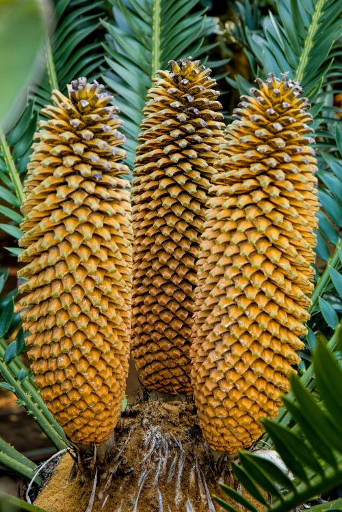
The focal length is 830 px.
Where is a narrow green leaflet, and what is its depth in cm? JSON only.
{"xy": [328, 313], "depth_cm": 111.8}
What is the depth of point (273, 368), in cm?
86.0
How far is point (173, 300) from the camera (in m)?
1.007
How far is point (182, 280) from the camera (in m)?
1.005
